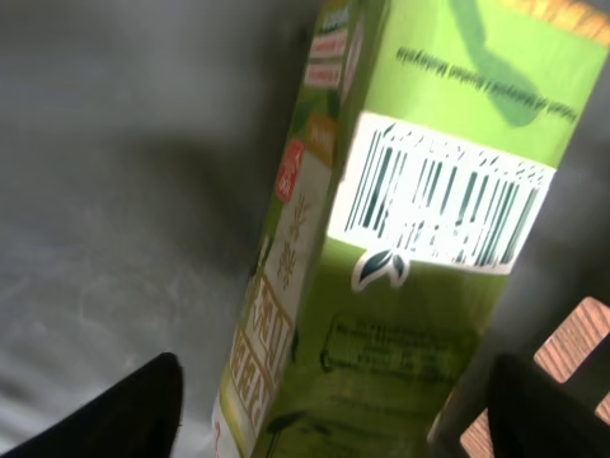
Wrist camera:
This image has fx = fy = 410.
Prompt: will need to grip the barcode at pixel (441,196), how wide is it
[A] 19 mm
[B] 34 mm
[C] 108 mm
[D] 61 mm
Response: A

